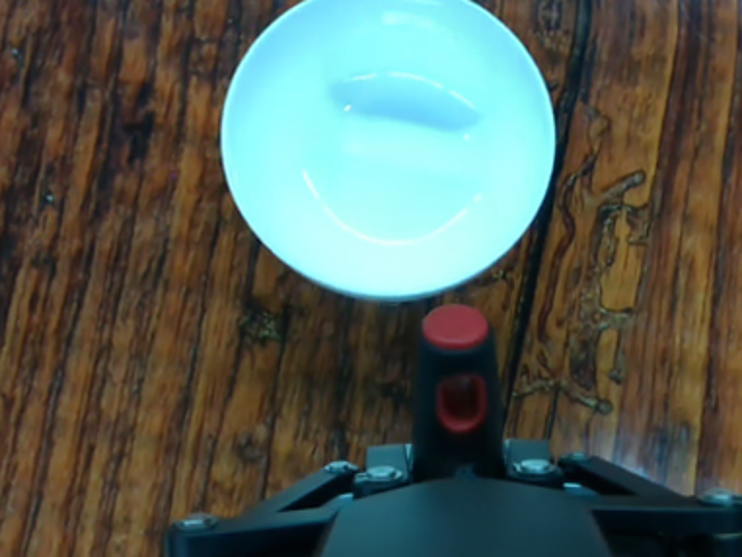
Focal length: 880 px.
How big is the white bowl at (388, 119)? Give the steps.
True span ≈ 15.3 cm
Opposite edges: (272, 23), (501, 251)
Span in pixels = √((501 - 272)² + (251 - 23)²) = 323 px
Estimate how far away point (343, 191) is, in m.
0.464
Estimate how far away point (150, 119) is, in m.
0.477
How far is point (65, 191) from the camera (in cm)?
46.7
